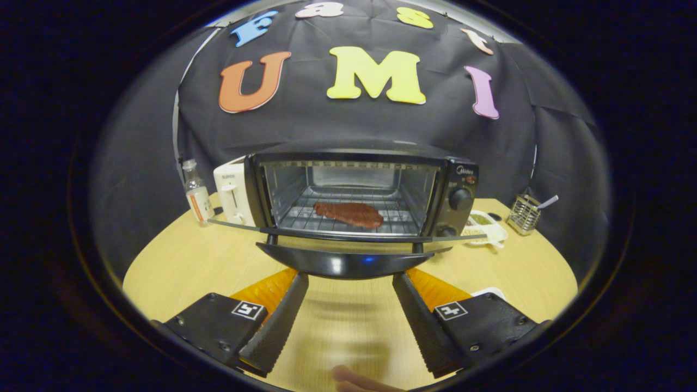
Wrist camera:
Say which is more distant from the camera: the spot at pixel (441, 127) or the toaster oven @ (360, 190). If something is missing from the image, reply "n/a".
spot at pixel (441, 127)
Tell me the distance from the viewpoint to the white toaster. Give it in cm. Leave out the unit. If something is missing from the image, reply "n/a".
30.2
